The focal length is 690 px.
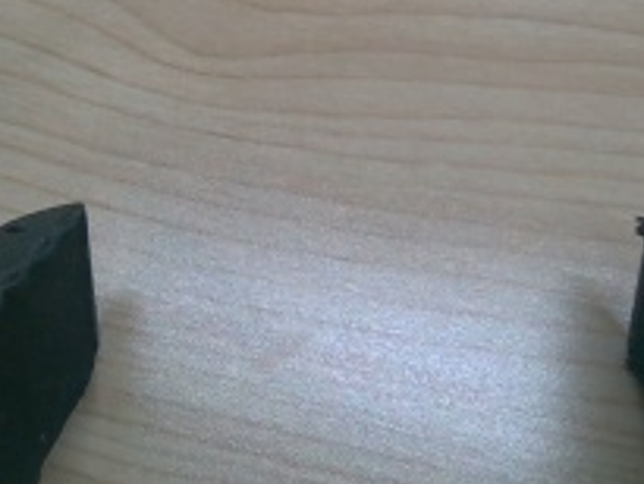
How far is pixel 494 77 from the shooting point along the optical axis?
0.127 meters

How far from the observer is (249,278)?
108 mm

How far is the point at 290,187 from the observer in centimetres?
11.5

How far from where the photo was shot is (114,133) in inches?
4.69

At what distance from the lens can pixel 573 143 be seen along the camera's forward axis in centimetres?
12.1

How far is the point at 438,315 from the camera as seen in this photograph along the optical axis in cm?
10.6

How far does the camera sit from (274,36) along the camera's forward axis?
13.0 cm

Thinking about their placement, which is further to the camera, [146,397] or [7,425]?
[146,397]

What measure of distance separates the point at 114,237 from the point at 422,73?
0.206ft

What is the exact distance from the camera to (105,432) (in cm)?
9.8

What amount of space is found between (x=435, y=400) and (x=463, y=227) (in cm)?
2.9

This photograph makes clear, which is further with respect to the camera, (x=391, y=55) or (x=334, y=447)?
(x=391, y=55)

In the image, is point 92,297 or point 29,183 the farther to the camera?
point 29,183

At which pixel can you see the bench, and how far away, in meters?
(457, 64), 0.128 meters

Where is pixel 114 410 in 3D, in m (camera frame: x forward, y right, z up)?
(0.099, -0.030, -0.024)

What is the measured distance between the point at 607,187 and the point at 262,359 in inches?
2.56

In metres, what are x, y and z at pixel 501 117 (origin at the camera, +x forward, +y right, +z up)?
(0.123, 0.032, 0.022)

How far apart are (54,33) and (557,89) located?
9.6 centimetres
